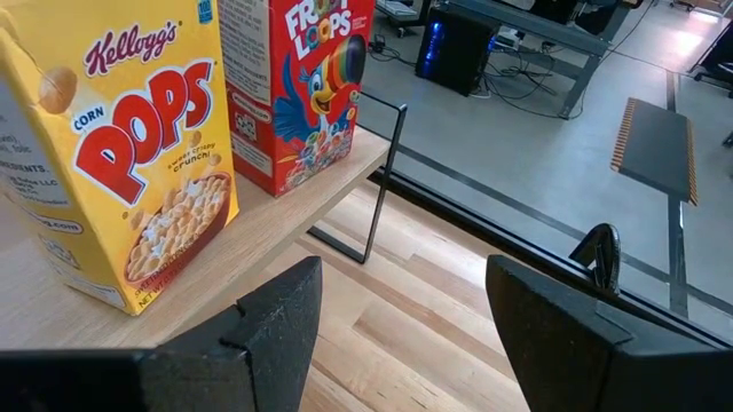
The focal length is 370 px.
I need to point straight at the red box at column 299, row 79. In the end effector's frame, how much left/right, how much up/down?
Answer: It's 46mm left and 50mm up in the gripper's frame.
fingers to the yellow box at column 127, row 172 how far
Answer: roughly 96mm
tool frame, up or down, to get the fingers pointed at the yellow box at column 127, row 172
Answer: It's up in the gripper's frame.
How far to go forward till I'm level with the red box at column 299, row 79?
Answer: That'd be 88mm.
